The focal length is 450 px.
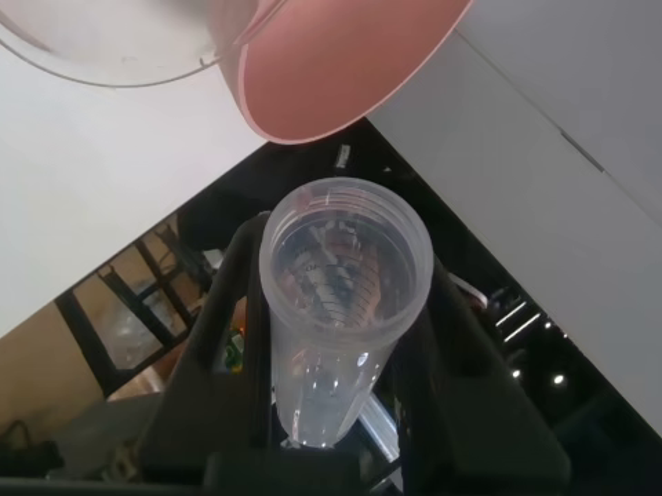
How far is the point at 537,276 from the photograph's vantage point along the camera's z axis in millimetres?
591

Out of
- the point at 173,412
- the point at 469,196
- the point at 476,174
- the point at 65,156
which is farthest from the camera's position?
the point at 469,196

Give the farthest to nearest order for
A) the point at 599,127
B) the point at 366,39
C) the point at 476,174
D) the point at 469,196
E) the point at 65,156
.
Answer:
the point at 469,196 > the point at 476,174 > the point at 599,127 > the point at 366,39 > the point at 65,156

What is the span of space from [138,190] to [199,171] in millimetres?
52

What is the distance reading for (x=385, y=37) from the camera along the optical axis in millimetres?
263

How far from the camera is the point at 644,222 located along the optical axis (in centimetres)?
36.7

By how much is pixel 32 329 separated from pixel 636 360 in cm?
179.8

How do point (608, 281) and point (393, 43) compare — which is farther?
point (608, 281)

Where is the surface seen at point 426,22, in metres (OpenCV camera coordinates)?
(0.053, -0.126, 0.257)

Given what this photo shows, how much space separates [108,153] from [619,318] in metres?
0.508

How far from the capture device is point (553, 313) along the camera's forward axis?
24.52 inches

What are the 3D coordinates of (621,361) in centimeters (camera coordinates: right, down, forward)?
(33.6, 13.3, 54.9)

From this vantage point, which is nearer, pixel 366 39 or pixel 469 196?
pixel 366 39

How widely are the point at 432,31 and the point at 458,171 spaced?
0.349 m

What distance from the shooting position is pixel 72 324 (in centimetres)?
79.3

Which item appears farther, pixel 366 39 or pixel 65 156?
pixel 366 39

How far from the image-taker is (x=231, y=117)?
0.316 meters

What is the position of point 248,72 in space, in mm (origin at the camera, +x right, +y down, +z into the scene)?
(-43, -92, 232)

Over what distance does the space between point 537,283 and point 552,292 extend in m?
0.023

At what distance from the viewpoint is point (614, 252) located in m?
0.425

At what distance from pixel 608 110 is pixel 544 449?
32.9 cm

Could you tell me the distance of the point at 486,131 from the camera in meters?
0.470

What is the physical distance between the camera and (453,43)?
41.9 cm
